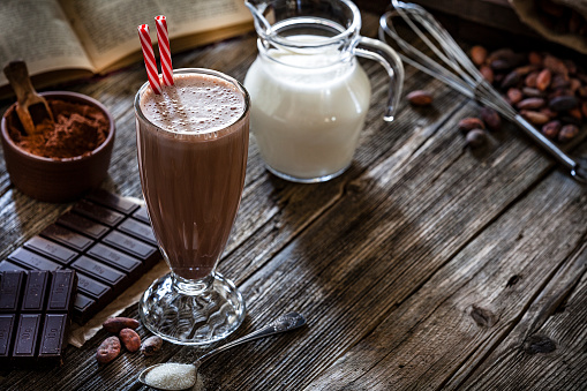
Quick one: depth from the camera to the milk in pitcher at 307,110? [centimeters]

84.8 centimeters

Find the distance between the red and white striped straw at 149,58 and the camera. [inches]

27.5 inches

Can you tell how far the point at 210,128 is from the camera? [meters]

0.702 meters

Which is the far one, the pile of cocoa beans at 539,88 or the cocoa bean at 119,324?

the pile of cocoa beans

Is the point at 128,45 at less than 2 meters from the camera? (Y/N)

Y

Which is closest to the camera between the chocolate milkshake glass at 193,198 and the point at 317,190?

the chocolate milkshake glass at 193,198

